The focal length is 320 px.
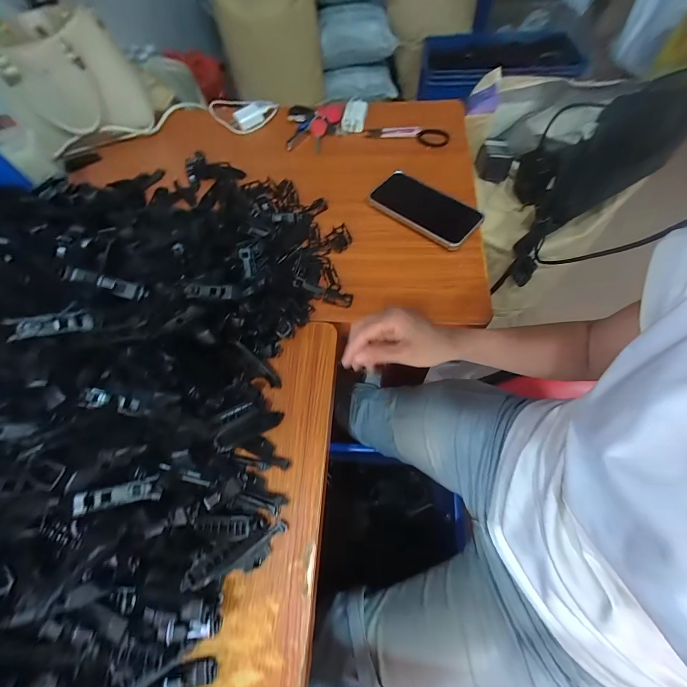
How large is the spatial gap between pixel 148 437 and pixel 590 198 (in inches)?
28.72

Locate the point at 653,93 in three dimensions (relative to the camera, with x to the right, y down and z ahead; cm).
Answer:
(49.9, -40.3, 51.1)

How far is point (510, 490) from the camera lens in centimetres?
35.3

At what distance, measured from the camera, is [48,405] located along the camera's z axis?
26.3 centimetres

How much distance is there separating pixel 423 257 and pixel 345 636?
53.1 cm

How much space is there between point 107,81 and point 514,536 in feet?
2.975

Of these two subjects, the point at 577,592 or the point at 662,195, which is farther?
the point at 662,195

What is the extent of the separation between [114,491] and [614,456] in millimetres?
392

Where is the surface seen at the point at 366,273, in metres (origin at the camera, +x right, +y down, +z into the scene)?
(0.034, -0.100, 0.454)

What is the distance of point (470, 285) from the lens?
1.413ft

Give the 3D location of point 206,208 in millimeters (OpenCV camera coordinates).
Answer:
(-224, -221, 518)

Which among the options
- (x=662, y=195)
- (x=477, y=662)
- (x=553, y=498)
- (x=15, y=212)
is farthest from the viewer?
(x=662, y=195)

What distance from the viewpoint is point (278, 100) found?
5.536 feet

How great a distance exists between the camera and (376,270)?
1.490ft

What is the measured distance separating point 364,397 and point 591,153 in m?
0.569

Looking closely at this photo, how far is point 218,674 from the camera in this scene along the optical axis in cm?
28.1

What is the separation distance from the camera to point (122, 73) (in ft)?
1.794

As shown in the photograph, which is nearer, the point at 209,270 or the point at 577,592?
the point at 577,592

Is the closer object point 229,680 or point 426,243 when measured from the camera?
point 229,680

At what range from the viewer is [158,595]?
273 mm

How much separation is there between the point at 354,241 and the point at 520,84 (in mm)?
495

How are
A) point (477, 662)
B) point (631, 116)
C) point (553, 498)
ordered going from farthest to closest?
point (631, 116) → point (477, 662) → point (553, 498)

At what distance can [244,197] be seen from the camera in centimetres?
52.2
